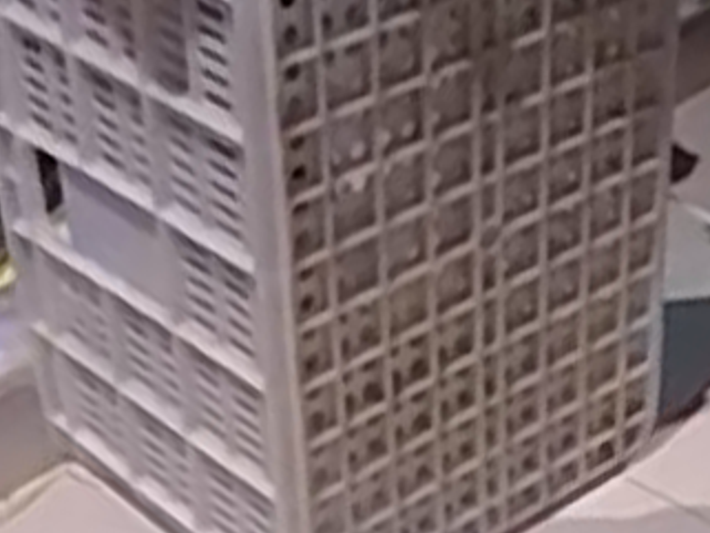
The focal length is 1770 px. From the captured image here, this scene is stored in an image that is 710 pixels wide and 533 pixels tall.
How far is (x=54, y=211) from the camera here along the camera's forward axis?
1186 millimetres

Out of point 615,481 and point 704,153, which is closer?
point 615,481

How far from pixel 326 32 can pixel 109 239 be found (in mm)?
254

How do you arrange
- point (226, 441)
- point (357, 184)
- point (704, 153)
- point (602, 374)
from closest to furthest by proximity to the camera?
point (357, 184)
point (226, 441)
point (602, 374)
point (704, 153)

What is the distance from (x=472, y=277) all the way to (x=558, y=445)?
19.4cm

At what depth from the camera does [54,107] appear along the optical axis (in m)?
1.132

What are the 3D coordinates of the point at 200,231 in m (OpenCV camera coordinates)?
(-0.090, -0.021, 1.054)

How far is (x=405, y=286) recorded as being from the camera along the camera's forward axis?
109.2 centimetres

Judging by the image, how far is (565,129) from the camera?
1.133m

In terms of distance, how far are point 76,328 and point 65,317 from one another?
13 mm

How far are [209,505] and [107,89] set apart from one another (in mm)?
291

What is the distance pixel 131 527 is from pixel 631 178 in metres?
0.430

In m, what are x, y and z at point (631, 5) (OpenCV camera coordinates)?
(0.178, -0.169, 1.129)

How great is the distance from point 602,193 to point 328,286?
0.773 feet

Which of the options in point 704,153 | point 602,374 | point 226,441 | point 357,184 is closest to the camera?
point 357,184

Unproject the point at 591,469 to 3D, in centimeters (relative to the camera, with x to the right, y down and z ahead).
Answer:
(17.4, 15.0, 129.6)

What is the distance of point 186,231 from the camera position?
3.502ft

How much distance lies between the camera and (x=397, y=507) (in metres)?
1.168

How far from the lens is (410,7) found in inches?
38.53

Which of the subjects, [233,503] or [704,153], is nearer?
[233,503]

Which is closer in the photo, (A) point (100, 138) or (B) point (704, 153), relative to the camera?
(A) point (100, 138)

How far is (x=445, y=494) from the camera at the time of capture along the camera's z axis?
119.3 cm

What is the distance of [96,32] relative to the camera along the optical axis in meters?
1.059
